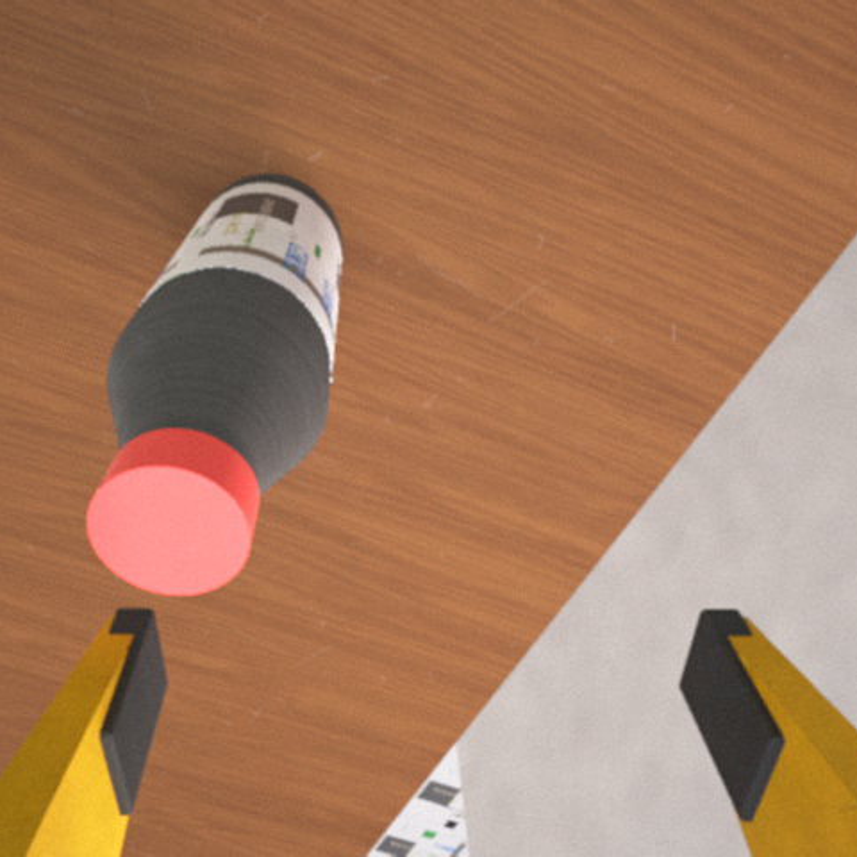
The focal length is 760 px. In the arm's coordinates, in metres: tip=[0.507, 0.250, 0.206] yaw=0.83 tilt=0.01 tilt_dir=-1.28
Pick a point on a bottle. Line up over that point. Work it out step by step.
Bottle: at (218, 386)
Spot straight below the gripper: (391, 275)
Error right in the picture ~ -0.041 m
Error up in the picture ~ 0.028 m (measured in the arm's xy plane; from this camera angle, the point appears below the landing spot)
Picture right, in the arm's axes = (cos(yaw), sin(yaw)) = (cos(0.83), sin(0.83)) = (0.675, 0.738)
Picture up, in the arm's axes = (-sin(yaw), cos(yaw)) = (-0.738, 0.675)
Move = error right * picture right + error up * picture up = -0.041 * (0.675, 0.738) + 0.028 * (-0.738, 0.675) = (-0.048, -0.011) m
New position = tip + move = (0.507, 0.250) + (-0.048, -0.011) = (0.459, 0.239) m
Length of the move = sqrt((-0.048)**2 + (-0.011)**2) = 0.049 m
Lined up before the move (within 0.02 m)? 0.049 >= 0.02, so no
